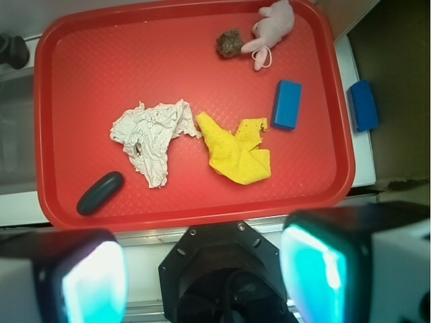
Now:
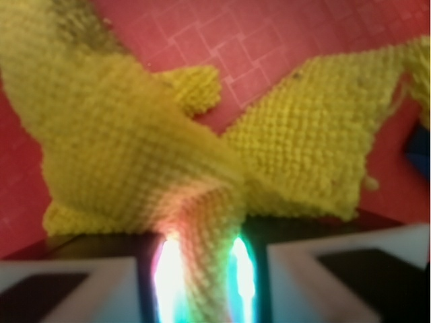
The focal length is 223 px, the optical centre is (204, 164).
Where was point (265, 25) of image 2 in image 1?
[230, 107]
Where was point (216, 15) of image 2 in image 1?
[219, 109]
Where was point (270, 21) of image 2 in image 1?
[231, 106]
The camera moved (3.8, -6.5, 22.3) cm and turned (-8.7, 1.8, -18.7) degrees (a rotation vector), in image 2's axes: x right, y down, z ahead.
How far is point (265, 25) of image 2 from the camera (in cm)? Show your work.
Match in image 1: (230, 107)
Lens distortion: too large to triangulate
Estimated depth ≈ 6.7 cm
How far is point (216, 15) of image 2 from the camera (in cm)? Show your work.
Match in image 1: (219, 109)
Lens distortion: too large to triangulate
Estimated depth ≈ 6.6 cm
